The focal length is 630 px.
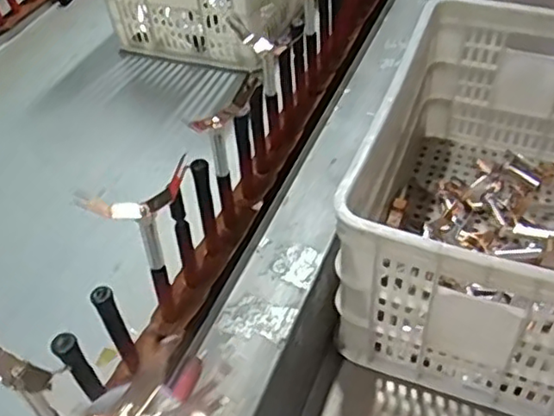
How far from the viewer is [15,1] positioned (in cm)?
124.3

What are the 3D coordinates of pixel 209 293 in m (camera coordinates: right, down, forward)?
(-0.078, 0.099, 0.741)

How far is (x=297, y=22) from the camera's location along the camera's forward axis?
2.883 ft

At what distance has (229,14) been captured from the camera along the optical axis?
1.035m

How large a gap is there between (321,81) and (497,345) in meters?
0.507

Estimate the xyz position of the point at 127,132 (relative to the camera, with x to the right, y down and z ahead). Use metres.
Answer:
(-0.237, -0.121, 1.009)

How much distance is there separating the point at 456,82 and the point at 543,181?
0.225 m

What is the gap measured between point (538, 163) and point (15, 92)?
0.913 metres

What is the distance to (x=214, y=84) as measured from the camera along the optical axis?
1099mm

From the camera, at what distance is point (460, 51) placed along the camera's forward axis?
1057 millimetres

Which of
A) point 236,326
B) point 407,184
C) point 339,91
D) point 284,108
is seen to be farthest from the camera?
point 407,184

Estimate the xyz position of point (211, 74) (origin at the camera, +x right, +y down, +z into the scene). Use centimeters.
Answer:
(-11.5, -23.4, 110.3)

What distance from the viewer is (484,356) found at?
0.742 metres

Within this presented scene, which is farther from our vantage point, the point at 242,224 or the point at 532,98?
the point at 532,98

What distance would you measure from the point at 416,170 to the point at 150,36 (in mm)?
538

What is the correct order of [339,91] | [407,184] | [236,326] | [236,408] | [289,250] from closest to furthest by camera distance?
[236,408], [236,326], [289,250], [339,91], [407,184]

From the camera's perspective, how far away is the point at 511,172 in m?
1.043

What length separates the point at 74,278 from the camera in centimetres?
80.1

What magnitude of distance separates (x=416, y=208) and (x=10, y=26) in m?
0.859

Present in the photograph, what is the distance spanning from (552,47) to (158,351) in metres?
0.815

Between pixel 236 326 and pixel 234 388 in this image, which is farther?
pixel 236 326

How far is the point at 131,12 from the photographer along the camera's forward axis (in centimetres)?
111.5

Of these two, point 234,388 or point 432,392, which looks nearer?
point 234,388
